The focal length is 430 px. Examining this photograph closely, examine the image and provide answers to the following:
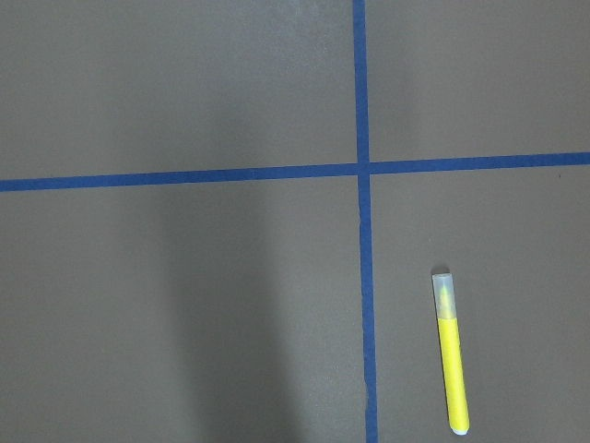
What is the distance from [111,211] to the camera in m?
0.369

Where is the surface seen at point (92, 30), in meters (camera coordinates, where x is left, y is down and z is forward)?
(0.173, -0.162, 0.363)

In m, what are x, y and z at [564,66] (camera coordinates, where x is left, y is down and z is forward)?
(-0.220, -0.125, 0.346)

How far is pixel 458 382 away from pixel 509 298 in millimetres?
82

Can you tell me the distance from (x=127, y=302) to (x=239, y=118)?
0.611 feet

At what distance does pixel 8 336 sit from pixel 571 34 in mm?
545

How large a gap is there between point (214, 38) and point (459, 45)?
0.668 feet

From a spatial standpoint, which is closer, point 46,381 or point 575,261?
point 575,261

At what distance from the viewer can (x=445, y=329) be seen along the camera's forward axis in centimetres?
35.0

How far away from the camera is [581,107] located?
1.137ft

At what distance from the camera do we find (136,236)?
0.368 m

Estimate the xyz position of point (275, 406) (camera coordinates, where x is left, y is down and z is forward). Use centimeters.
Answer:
(1.7, 16.2, 36.9)

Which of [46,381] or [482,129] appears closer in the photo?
[482,129]

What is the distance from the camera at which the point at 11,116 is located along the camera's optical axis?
1.211 ft

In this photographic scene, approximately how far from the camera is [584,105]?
0.346 meters

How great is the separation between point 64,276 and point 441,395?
1.123 ft

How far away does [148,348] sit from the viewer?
0.372 meters

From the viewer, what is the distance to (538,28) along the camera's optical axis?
1.132 ft

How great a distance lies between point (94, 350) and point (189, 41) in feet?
0.918

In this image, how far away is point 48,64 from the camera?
0.366 m
